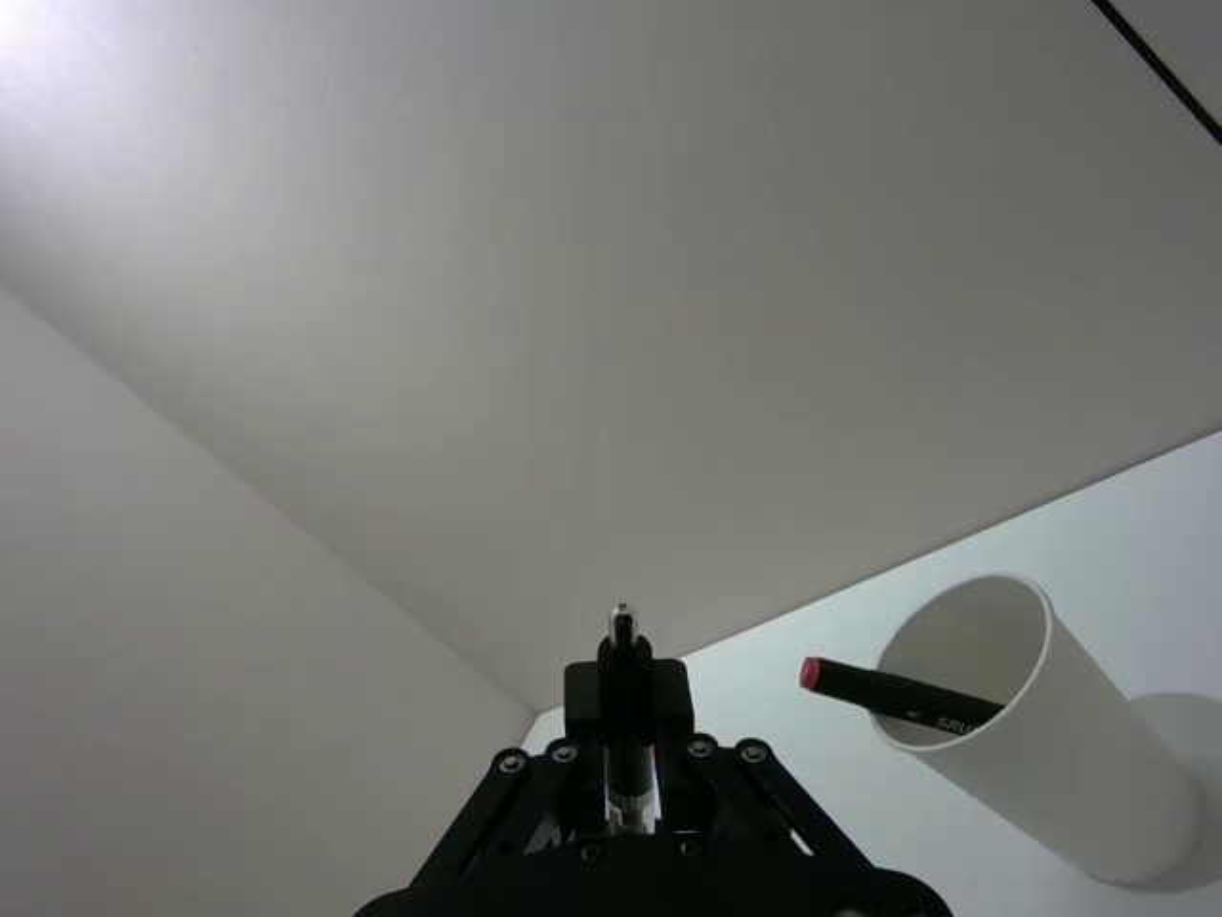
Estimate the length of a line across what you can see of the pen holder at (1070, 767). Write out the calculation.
Physical size ≈ 7.2 cm
Edge pixels: (972, 797), (1113, 683)
Size in the image = sqrt((1113 - 972)^2 + (797 - 683)^2) = 181 px
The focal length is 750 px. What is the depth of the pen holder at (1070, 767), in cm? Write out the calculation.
Depth = focal length * physical size / size in the image = 750 * 7.2 / 181 = 29.8 cm
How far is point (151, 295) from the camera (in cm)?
81.1
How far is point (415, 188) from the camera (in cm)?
56.9
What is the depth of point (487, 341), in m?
0.641
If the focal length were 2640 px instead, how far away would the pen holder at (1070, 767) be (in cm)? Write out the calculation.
Depth = focal length * physical size / size in the image = 2640 * 7.2 / 181 = 105.0 cm
